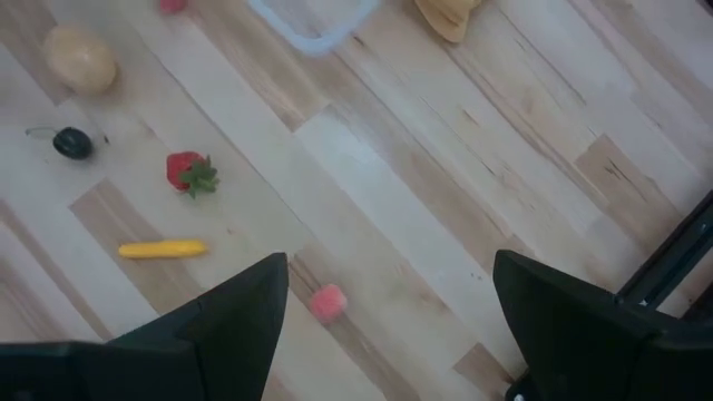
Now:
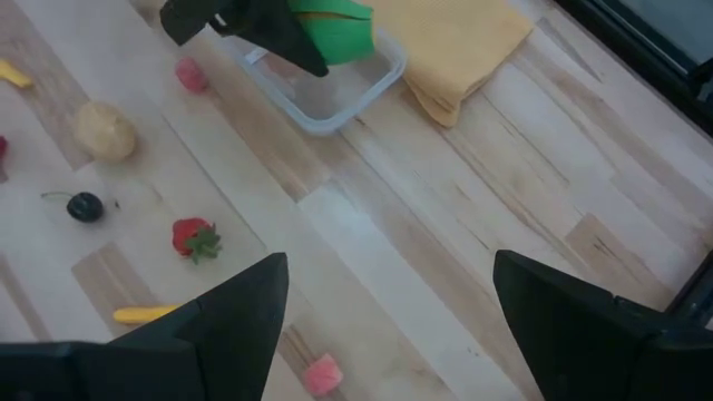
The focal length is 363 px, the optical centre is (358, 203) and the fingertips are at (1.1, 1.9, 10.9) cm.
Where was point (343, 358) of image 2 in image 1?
[348, 284]
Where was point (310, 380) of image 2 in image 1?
[316, 307]
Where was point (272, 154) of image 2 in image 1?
[264, 79]
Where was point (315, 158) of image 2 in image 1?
[311, 82]
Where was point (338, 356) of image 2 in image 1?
[342, 283]
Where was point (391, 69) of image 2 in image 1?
out of view
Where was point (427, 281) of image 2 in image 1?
[431, 209]
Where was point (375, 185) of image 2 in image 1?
[376, 111]
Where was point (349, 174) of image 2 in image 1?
[347, 99]
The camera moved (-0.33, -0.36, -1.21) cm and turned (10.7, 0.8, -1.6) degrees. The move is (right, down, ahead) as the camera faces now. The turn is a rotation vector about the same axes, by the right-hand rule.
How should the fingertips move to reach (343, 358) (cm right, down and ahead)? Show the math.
Same point in image 1: (348, 284)
Lens distortion: small
Without the rotation = (348, 284) rotated by (-10.7, -0.8, 1.6) degrees = (339, 359)
Shift in x = 339 − 343 = -4 px, too small to triangulate
Depth by eye ≈ 29.5 cm
Right of the camera = (x − centre x) × depth ÷ focal length = (343 − 358) × 29.5 ÷ 363 = -1.2 cm
Down from the camera = (y − centre y) × depth ÷ focal length = (358 − 203) × 29.5 ÷ 363 = 12.6 cm
From the fingertips = (right, down, depth) − fingertips = (-1.2, 12.6, 29.5) − (1.1, 1.9, 10.9) = (-2.3, 10.7, 18.6) cm
Would the fingertips close on that exact spot? no
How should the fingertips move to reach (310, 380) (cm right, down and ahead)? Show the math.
Same point in image 1: (316, 307)
Lens distortion: small
Without the rotation = (316, 307) rotated by (-10.7, -0.8, 1.6) degrees = (303, 384)
Shift in x = 303 − 310 = -7 px, too small to triangulate
Depth by eye ≈ 27.2 cm
Right of the camera = (x − centre x) × depth ÷ focal length = (310 − 358) × 27.2 ÷ 363 = -3.6 cm
Down from the camera = (y − centre y) × depth ÷ focal length = (380 − 203) × 27.2 ÷ 363 = 13.3 cm
From the fingertips = (right, down, depth) − fingertips = (-3.6, 13.3, 27.2) − (1.1, 1.9, 10.9) = (-4.7, 11.4, 16.3) cm
Would the fingertips close on that exact spot? no
